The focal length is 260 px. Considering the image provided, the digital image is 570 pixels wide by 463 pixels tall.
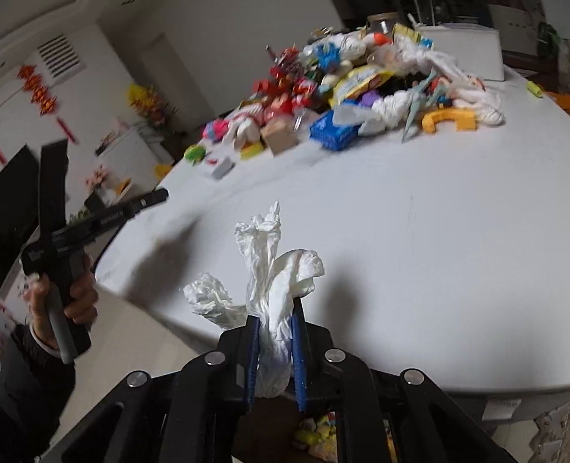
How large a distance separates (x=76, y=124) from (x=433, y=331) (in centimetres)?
293.9

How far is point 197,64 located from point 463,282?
4.118 metres

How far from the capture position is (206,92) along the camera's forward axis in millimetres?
3461

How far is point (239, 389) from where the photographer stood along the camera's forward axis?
0.063 meters

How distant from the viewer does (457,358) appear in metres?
0.103

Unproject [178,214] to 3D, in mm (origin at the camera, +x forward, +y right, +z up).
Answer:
(354, -156, 26)

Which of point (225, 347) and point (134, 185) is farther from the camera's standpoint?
point (134, 185)

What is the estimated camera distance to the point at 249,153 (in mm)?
377

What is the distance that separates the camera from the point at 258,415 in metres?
0.458

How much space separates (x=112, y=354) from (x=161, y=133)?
7.872ft

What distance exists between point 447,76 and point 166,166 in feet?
9.491

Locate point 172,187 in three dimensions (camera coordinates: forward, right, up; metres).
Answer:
(0.452, -0.215, 0.086)

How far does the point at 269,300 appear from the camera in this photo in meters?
0.116

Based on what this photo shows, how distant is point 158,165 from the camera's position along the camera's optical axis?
265.2 centimetres

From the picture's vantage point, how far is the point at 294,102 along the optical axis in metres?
0.369

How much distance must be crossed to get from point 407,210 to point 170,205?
13.91 inches

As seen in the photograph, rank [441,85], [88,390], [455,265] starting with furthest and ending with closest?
[88,390] → [441,85] → [455,265]

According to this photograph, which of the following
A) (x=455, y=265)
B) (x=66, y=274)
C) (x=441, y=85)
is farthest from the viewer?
(x=441, y=85)

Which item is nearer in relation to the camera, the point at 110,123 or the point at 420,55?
the point at 420,55

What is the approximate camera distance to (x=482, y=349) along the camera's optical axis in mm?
99

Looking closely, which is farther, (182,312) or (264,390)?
(182,312)

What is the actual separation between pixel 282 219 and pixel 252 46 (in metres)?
3.548

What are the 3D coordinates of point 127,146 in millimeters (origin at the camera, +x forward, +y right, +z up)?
(2306, -1712, 969)
